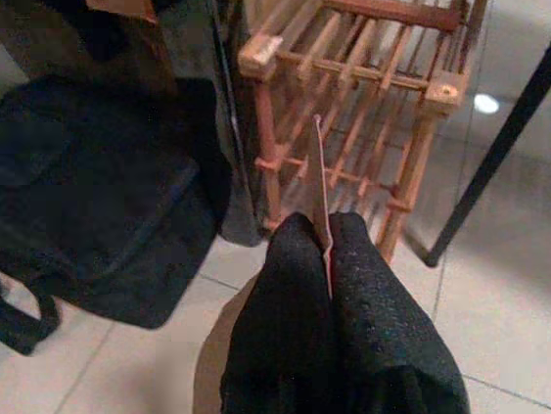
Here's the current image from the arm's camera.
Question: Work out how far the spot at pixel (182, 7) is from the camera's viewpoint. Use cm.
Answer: Looks like 42.9 centimetres.

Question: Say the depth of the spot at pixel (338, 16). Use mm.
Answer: It's roughly 465 millimetres from the lens.

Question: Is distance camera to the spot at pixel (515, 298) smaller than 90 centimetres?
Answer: Yes

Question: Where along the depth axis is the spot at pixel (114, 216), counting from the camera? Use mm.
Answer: About 579 millimetres.

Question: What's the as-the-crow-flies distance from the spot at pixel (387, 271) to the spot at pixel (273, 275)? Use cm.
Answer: roughly 2.1 centimetres

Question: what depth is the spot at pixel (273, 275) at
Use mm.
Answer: Roughly 69 millimetres from the viewpoint.

